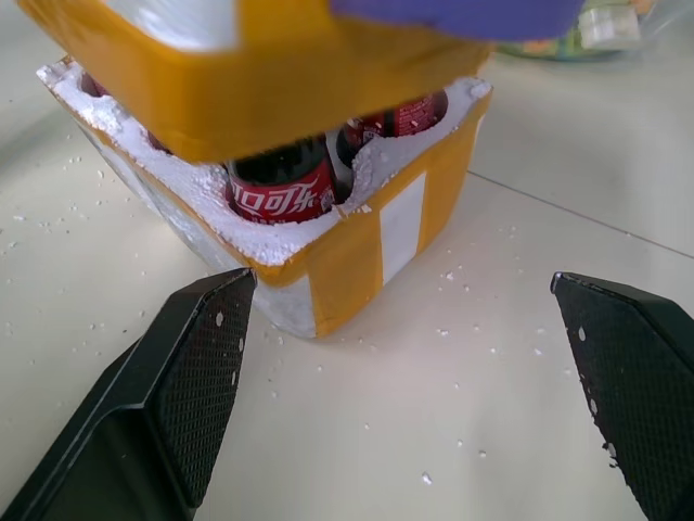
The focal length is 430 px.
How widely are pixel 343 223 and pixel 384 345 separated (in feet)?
0.316

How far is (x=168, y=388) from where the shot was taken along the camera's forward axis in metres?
0.061

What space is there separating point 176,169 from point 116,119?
0.051m

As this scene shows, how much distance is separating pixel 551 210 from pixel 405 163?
6.29 inches

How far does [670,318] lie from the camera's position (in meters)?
0.070

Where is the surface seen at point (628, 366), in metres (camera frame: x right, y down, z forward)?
(0.050, 0.019, 0.074)

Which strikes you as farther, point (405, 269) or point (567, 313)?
point (405, 269)

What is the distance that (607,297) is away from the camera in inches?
3.19

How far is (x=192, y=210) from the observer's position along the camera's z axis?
0.201 meters

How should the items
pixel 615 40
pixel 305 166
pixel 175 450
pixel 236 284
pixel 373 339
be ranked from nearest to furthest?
pixel 175 450 < pixel 236 284 < pixel 305 166 < pixel 373 339 < pixel 615 40

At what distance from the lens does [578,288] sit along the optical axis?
0.091 metres

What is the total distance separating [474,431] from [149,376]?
0.204 m

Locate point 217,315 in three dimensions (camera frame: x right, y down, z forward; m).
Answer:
(-0.023, 0.010, 0.078)

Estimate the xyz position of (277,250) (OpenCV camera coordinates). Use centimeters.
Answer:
(-2.8, -0.4, 18.4)

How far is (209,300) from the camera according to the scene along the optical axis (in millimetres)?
75

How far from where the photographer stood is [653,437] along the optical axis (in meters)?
0.067

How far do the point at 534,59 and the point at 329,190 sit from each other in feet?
1.144

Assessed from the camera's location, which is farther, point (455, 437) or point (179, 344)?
point (455, 437)

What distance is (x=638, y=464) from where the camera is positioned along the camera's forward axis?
71 mm

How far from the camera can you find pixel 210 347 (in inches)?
2.92

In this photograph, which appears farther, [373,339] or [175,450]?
[373,339]

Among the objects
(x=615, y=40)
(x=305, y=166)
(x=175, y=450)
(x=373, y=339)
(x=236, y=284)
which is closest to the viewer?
(x=175, y=450)
